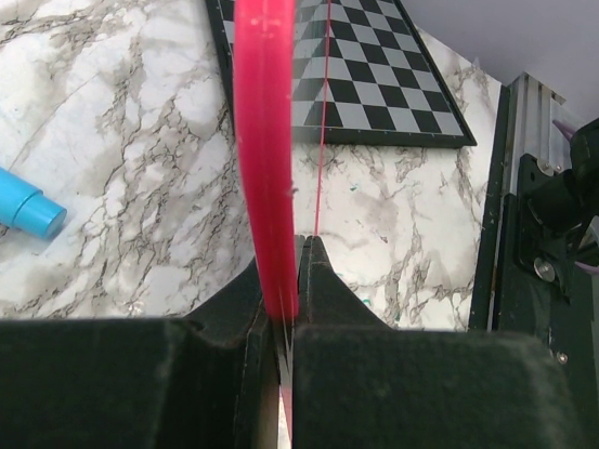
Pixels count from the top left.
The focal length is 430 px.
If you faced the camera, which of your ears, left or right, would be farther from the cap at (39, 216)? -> left
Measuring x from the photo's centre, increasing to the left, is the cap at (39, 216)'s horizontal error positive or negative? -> positive
